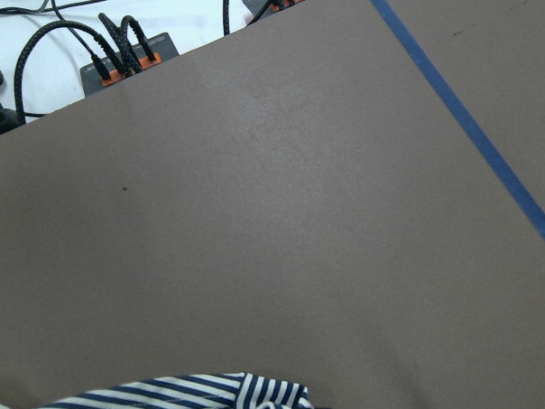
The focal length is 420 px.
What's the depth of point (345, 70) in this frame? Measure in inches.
Looking through the camera, point (345, 70) is about 11.4 in away.

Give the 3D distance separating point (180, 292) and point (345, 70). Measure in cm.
Between point (180, 292) and point (345, 70), the distance is 18.3 cm.

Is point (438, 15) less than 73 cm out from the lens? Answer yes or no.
Yes

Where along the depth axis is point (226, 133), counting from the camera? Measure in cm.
Point (226, 133) sits 27.8 cm from the camera.

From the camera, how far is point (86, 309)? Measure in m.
The depth of point (86, 309) is 0.243 m.

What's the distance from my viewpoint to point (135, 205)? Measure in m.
Point (135, 205) is at a depth of 0.264 m.

